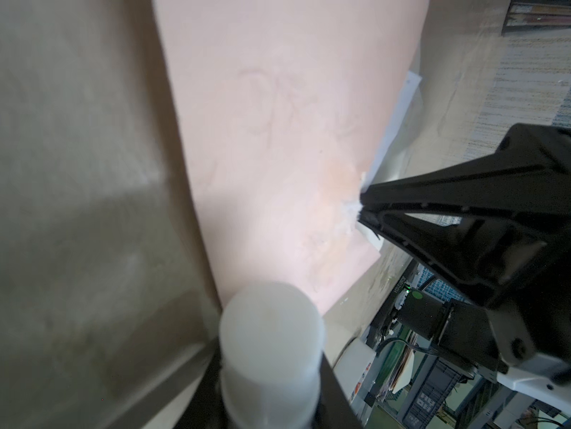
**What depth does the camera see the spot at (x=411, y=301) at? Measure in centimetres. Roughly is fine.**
Approximately 41 centimetres.

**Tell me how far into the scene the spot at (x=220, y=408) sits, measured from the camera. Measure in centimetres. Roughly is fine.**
Approximately 6 centimetres.

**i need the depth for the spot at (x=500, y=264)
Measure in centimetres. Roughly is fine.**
Approximately 12 centimetres.

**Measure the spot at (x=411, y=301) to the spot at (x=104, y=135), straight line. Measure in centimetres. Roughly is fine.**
Approximately 46 centimetres.

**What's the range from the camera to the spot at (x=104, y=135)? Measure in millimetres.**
Approximately 40 millimetres.

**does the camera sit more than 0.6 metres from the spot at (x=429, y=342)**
No.

